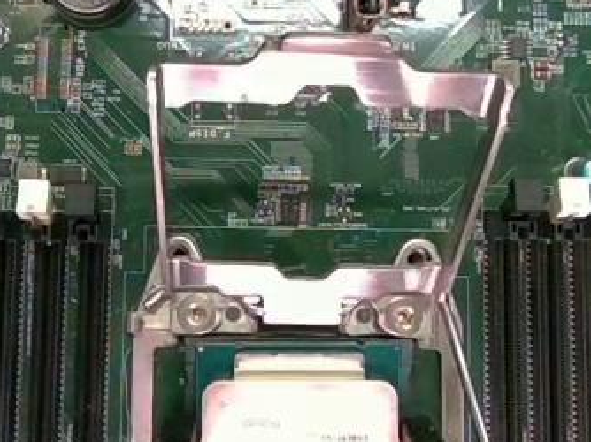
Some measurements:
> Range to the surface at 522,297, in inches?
6.5 inches
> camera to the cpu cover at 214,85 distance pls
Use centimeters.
12.0 centimeters
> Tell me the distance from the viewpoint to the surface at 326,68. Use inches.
4.6 inches
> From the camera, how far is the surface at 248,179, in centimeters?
16.5 centimeters
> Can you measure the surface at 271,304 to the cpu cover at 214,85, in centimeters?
5.8 centimeters
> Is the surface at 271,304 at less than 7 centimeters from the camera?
No
